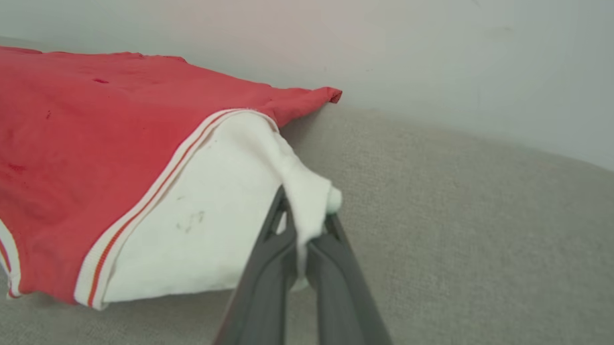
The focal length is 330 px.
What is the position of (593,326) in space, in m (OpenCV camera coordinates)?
(0.189, 0.102, 0.211)

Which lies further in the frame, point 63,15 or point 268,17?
point 63,15

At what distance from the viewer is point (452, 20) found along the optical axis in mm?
430

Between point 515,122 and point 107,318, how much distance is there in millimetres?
549

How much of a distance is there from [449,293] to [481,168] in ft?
0.491

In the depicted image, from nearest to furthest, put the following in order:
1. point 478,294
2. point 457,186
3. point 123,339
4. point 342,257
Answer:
1. point 342,257
2. point 123,339
3. point 478,294
4. point 457,186

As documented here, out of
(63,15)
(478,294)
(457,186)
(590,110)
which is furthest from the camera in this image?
(63,15)

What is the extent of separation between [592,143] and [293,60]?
1.519 feet

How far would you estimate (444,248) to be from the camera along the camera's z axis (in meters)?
0.243

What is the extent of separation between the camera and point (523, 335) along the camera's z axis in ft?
0.668

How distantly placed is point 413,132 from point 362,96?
0.200m

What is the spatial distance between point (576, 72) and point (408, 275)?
0.398m

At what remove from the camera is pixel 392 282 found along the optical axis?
0.718 feet

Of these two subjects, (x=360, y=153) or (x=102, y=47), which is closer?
(x=360, y=153)

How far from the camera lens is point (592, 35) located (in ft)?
1.283

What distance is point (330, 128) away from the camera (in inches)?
13.51

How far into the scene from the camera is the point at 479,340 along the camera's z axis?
199 mm

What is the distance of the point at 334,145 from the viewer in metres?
0.320

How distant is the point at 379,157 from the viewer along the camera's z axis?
1.024ft

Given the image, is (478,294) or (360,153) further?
(360,153)

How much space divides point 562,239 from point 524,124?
284mm

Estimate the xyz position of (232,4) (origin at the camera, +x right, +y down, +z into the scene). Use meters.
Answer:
(-0.116, -0.264, 0.505)

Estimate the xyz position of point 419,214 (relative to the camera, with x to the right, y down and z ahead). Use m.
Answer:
(0.090, 0.033, 0.264)
